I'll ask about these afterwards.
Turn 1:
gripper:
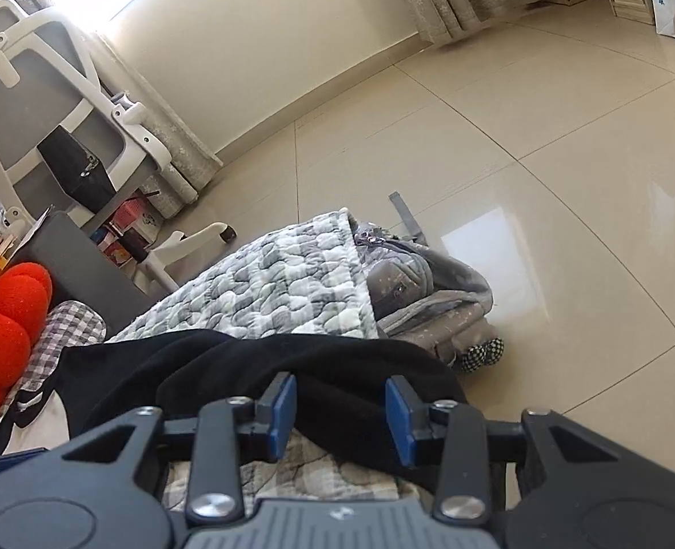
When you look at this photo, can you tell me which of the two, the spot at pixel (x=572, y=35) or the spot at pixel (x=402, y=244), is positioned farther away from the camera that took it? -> The spot at pixel (x=572, y=35).
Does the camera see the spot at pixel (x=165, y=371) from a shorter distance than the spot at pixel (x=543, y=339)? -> Yes.
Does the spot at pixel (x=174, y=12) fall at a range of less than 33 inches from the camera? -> No.
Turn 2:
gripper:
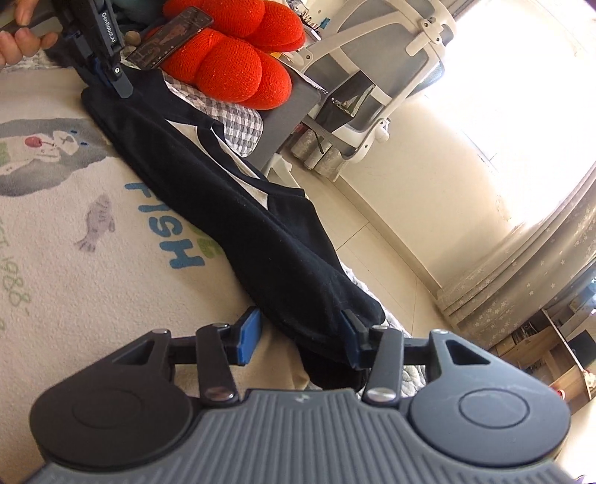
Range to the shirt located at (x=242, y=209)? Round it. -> Approx. 7 inches.
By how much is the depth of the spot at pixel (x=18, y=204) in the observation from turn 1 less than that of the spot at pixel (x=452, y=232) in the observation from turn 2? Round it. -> 40 inches.
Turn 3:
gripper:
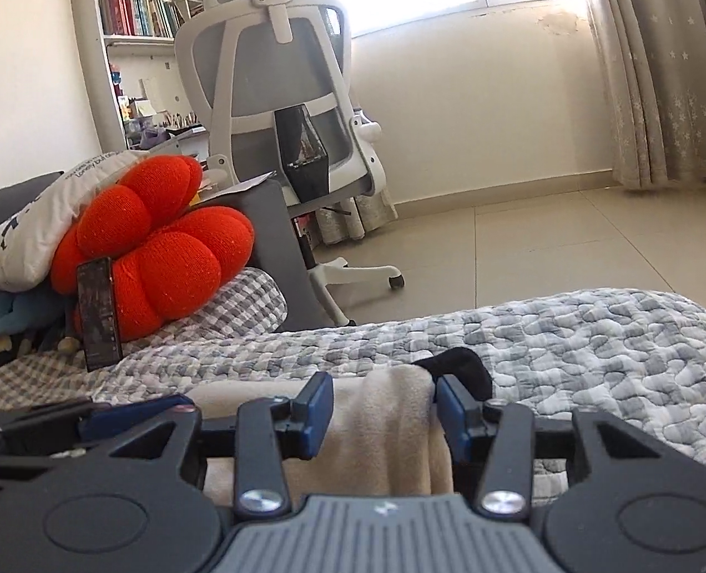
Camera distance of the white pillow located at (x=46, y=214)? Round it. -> Approx. 23 inches.
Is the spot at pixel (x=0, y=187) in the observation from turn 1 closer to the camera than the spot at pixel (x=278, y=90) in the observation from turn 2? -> No.
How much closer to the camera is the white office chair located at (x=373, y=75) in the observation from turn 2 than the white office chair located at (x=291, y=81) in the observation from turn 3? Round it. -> 6 inches.
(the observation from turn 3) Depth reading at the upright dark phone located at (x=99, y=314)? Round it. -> Approx. 20 inches.
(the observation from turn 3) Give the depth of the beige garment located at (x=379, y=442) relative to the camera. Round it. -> Approx. 6 inches.
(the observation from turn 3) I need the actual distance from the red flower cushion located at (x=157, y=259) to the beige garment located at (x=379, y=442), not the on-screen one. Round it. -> Approx. 20 inches.
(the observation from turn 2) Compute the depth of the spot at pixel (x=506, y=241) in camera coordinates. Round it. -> Approx. 62 inches.
